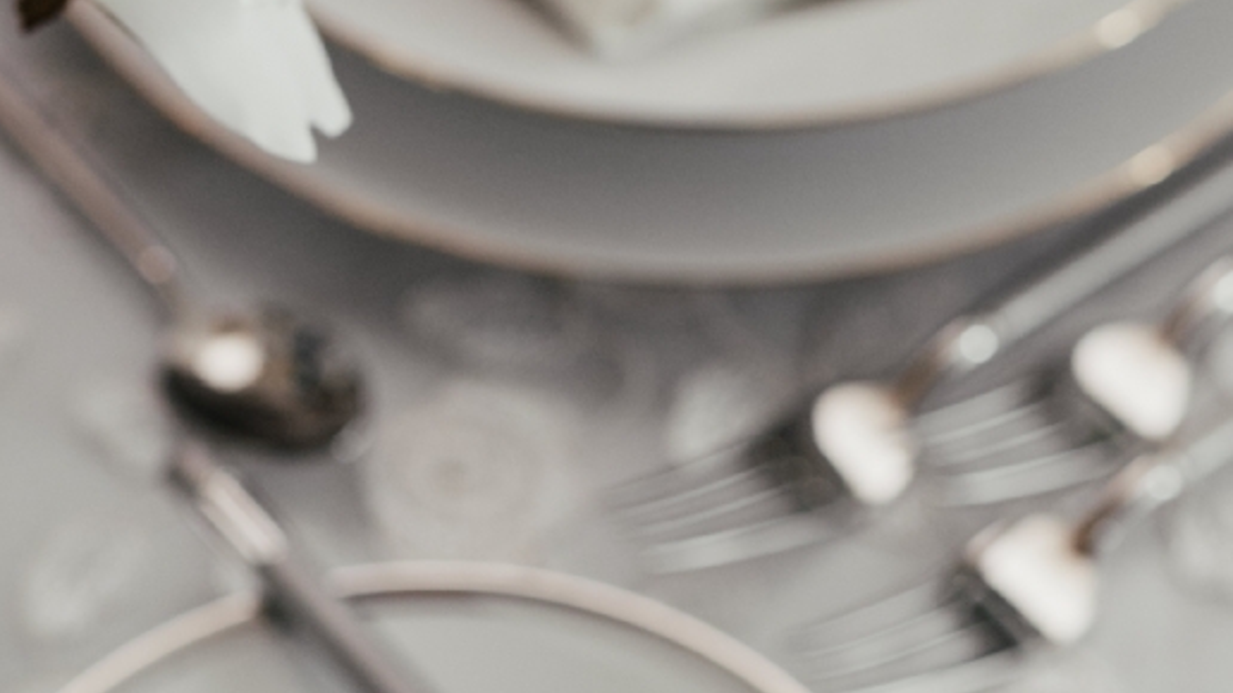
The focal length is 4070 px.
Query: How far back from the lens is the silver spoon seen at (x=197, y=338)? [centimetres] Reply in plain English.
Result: That's 75.3 cm.
